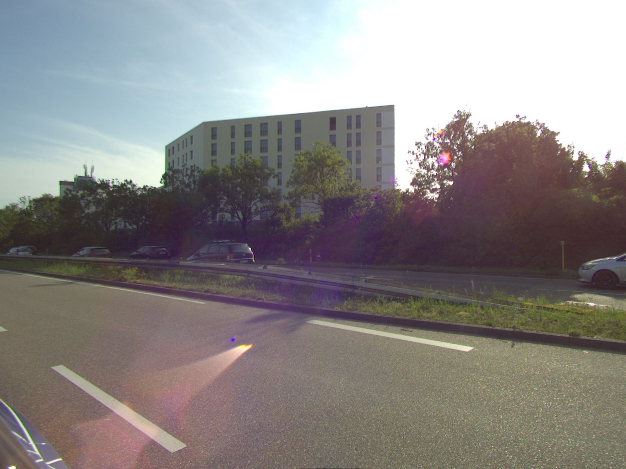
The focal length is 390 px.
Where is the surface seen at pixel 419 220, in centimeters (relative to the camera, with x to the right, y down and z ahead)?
(677, -85, 2448)

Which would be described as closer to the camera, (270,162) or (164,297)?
(164,297)

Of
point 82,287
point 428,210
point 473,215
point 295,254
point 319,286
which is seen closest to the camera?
point 319,286

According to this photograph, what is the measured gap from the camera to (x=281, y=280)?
11.0 metres

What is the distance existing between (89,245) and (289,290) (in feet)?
199

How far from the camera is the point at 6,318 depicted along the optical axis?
8.38 metres

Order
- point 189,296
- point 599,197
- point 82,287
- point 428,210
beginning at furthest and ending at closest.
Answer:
1. point 428,210
2. point 599,197
3. point 82,287
4. point 189,296

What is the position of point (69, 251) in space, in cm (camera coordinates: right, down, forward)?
(-3640, 250, 6040)

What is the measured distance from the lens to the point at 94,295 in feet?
39.1

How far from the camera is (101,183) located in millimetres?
54682

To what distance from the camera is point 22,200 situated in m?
76.1

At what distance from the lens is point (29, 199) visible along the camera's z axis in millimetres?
76395

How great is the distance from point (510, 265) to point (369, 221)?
9.33 meters

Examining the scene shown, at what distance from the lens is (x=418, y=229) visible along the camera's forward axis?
962 inches

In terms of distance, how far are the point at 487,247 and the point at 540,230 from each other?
101 inches

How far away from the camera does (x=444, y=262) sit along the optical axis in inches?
874

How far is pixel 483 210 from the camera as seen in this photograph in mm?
21307

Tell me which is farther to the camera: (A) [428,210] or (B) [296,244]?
(B) [296,244]

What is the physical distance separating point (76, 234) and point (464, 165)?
6177cm

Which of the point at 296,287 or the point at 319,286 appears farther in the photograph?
the point at 296,287

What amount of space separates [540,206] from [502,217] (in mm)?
1907

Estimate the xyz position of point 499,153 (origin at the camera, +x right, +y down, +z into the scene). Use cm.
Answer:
(1069, -452, 2189)

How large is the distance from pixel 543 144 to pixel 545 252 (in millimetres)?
10622
